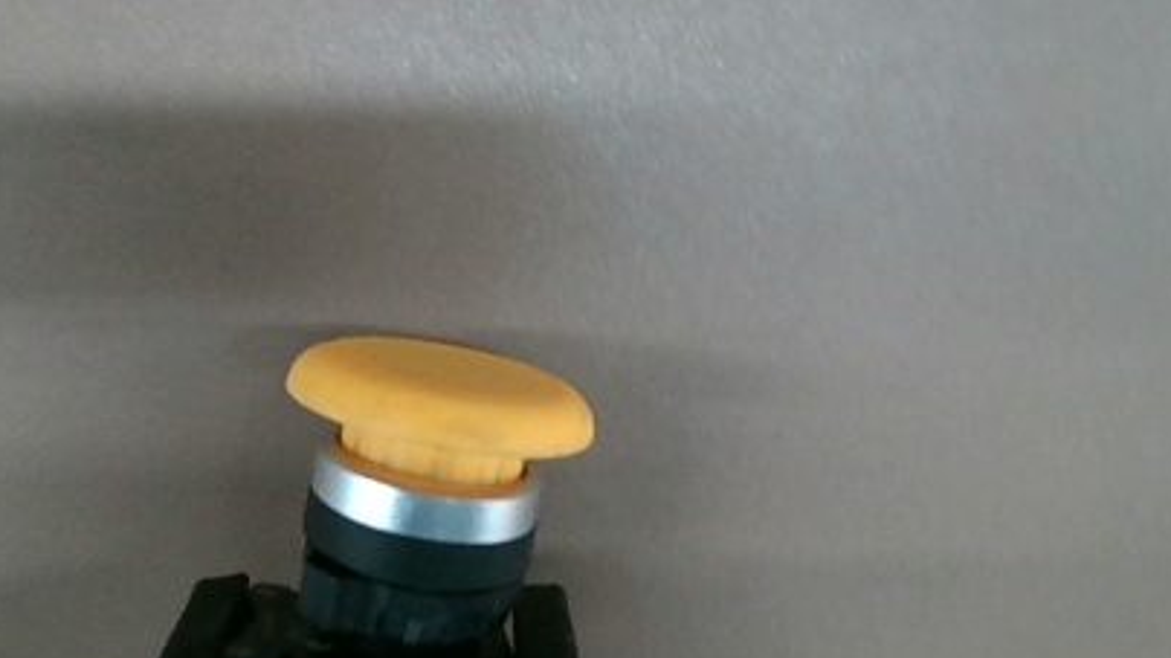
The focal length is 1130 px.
how long the orange cap is?

40 millimetres

Along the viewing direction, how far away is the orange cap?

136 millimetres

